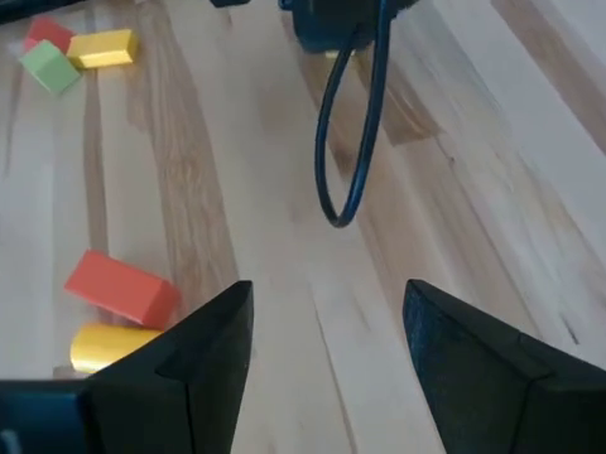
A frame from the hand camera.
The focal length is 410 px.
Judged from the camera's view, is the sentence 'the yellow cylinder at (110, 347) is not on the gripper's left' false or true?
False.
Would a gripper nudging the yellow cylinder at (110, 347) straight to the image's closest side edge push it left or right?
Left.
